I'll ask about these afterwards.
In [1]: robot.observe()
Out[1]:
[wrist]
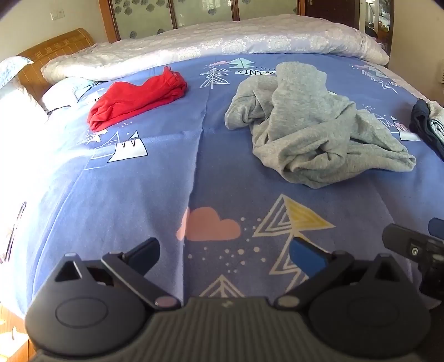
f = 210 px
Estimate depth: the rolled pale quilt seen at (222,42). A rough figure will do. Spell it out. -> six hundred eighty-five millimetres
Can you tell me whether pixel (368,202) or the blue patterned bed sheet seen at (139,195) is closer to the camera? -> pixel (368,202)
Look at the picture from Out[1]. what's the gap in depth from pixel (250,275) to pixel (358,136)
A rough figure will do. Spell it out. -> sixty-nine millimetres
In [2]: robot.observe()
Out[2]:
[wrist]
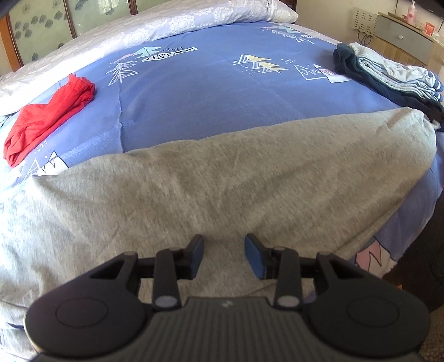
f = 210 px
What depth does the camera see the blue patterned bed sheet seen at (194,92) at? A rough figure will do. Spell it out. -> three hundred twenty-one millimetres
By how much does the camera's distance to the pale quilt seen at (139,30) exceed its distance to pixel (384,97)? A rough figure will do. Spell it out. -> two hundred forty-five millimetres
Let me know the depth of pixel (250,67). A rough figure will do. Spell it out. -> three hundred eighty-five millimetres
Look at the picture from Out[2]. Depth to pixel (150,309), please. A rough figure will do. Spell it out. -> fifty-seven millimetres
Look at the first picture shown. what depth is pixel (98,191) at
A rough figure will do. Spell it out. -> two hundred eighty-four millimetres
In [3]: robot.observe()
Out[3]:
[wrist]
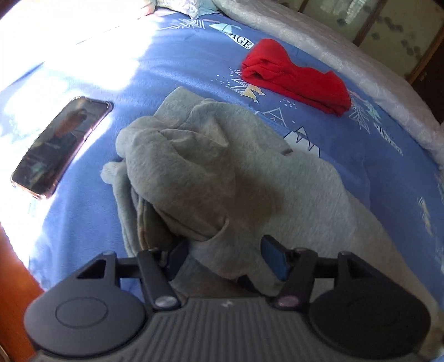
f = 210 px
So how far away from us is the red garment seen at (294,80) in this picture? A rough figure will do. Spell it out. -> three hundred sixty-one millimetres
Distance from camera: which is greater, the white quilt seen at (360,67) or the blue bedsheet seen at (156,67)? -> the white quilt
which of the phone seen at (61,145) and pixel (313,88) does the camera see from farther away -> pixel (313,88)
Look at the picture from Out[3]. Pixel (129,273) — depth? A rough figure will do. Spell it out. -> eighty-seven millimetres
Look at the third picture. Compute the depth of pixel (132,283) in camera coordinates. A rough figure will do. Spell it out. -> one hundred fifty millimetres
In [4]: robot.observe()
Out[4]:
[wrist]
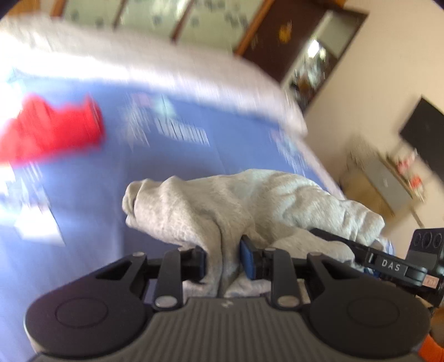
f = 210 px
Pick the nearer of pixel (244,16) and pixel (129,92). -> pixel (129,92)
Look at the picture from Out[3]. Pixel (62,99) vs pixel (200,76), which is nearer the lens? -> pixel (62,99)
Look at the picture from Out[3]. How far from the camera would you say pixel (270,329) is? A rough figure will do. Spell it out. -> forty-seven millimetres
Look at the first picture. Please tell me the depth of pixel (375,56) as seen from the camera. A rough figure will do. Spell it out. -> six hundred thirty-seven millimetres
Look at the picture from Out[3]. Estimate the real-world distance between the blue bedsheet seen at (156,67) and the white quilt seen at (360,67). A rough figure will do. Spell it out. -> eight hundred forty-four millimetres
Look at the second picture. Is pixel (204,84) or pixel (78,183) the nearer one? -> pixel (78,183)
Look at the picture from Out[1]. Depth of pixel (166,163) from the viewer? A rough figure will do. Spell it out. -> three hundred six millimetres
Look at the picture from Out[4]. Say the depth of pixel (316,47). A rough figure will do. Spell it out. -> two thousand two hundred eleven millimetres
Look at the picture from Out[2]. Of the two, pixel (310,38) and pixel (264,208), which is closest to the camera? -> pixel (264,208)
